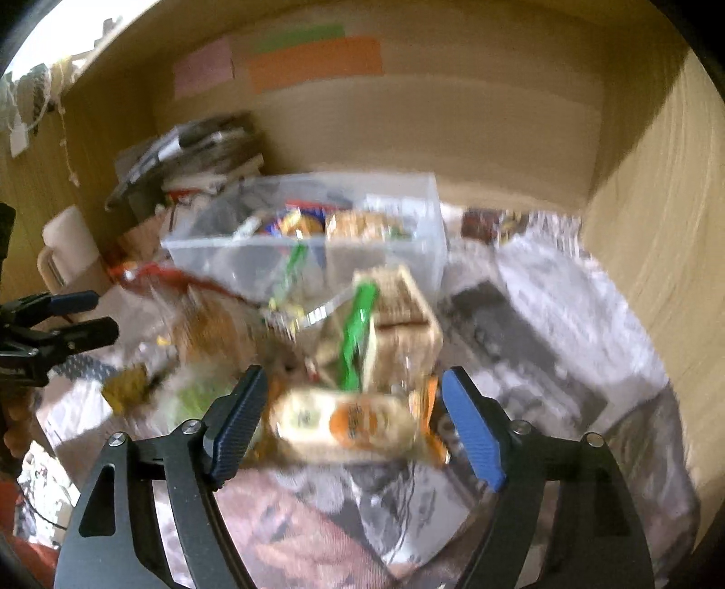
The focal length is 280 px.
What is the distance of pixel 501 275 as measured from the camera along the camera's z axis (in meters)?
0.26

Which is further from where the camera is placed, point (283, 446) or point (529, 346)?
point (529, 346)

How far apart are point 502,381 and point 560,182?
0.32 metres

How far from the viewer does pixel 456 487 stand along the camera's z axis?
115 millimetres

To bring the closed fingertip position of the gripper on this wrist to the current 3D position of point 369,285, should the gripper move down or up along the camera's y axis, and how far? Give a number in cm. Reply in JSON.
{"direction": "up", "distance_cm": 4.4}

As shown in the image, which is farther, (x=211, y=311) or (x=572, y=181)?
(x=572, y=181)

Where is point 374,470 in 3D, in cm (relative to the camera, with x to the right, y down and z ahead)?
(1.0, 9.2, 13.3)

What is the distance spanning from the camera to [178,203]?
0.33m

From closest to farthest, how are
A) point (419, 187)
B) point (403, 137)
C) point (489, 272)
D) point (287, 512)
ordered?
point (287, 512)
point (489, 272)
point (419, 187)
point (403, 137)

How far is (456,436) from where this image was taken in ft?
0.46

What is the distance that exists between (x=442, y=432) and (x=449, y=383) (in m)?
0.06

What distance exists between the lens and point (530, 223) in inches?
13.06

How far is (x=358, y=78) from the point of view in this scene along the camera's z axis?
0.29m

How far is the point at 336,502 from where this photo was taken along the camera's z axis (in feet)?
0.39

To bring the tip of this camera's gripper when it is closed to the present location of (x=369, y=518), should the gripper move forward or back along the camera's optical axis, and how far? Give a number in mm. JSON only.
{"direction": "back", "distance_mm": 19}

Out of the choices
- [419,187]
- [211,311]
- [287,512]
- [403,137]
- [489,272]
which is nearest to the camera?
[287,512]

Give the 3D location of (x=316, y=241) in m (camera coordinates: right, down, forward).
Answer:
(-0.027, -0.041, 0.189)

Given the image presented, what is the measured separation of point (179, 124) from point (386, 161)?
15.98 inches

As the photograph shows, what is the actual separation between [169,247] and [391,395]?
23.3cm

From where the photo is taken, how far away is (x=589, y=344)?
0.18 metres

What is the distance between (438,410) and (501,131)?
0.35 metres

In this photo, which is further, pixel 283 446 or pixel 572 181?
pixel 572 181

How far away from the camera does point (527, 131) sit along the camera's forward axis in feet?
0.88

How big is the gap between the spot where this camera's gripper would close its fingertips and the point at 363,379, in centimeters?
2.7

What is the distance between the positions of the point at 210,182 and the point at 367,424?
368mm

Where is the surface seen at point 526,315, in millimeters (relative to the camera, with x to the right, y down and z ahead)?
(154, 13, 219)

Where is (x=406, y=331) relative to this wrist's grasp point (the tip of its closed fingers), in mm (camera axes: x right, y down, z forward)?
(25, -21, 13)
